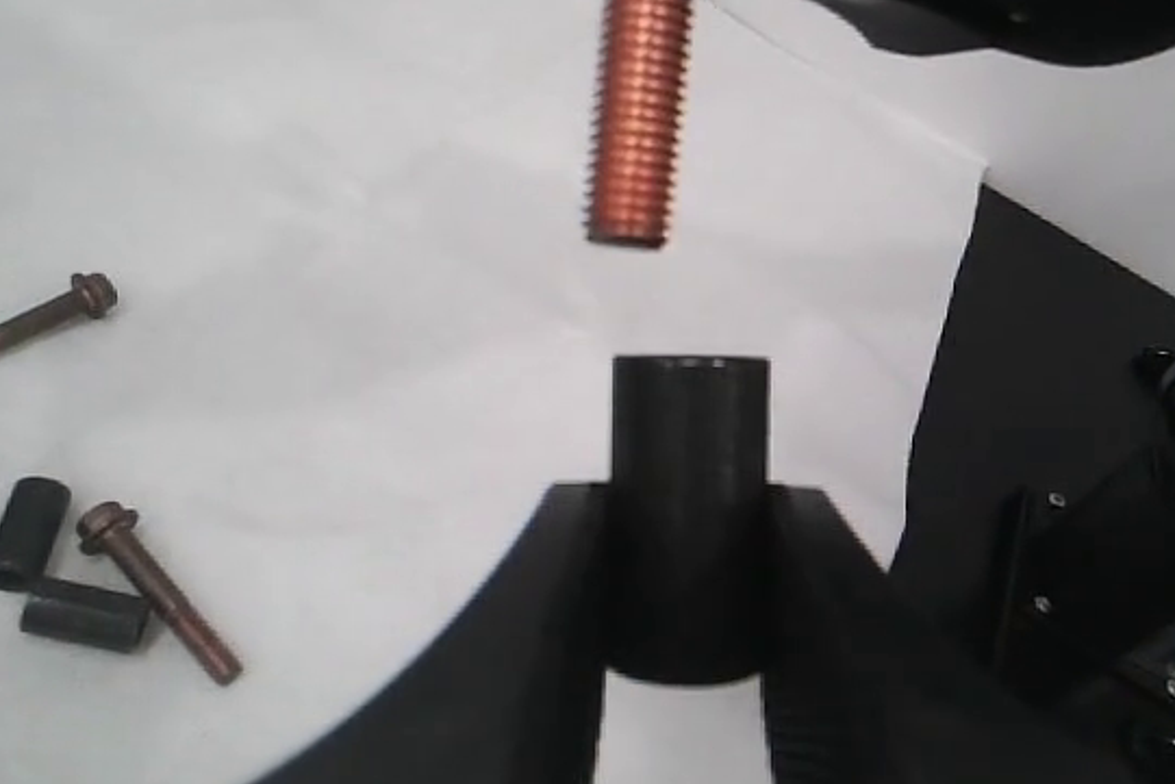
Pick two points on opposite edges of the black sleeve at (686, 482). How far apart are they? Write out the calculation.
Actual span ≈ 3.3 cm
Endpoints: (686, 357), (686, 685)
Apparent span = 685 − 357 = 328 px
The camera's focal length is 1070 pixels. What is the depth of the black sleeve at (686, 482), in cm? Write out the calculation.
Distance from the camera = focal length × actual span / apparent span = 1070 × 3.3 / 328 = 10.8 cm
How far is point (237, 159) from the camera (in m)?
0.506
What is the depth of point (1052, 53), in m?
0.157
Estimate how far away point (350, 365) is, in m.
0.451
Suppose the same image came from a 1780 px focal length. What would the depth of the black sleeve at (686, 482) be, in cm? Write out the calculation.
Distance from the camera = focal length × actual span / apparent span = 1780 × 3.3 / 328 = 17.9 cm
